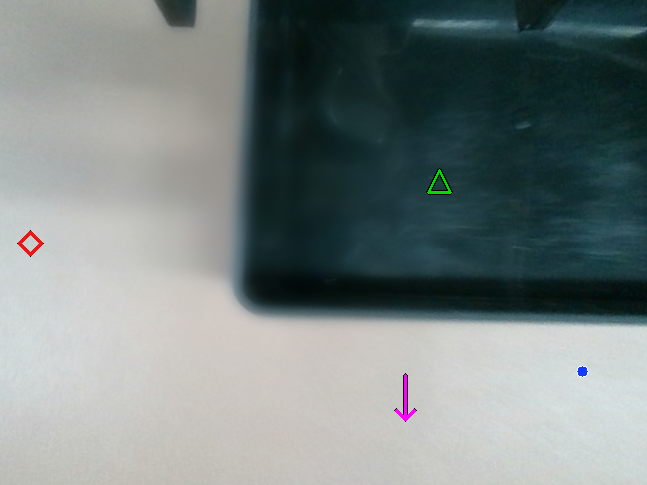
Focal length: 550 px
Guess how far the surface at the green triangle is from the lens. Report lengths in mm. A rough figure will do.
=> 318 millimeters.
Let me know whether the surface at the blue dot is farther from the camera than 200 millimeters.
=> Yes.
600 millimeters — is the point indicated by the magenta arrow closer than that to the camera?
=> Yes.
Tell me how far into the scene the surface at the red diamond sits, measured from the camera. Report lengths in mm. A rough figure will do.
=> 320 millimeters.
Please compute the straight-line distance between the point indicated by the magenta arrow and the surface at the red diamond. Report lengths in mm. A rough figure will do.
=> 242 millimeters.
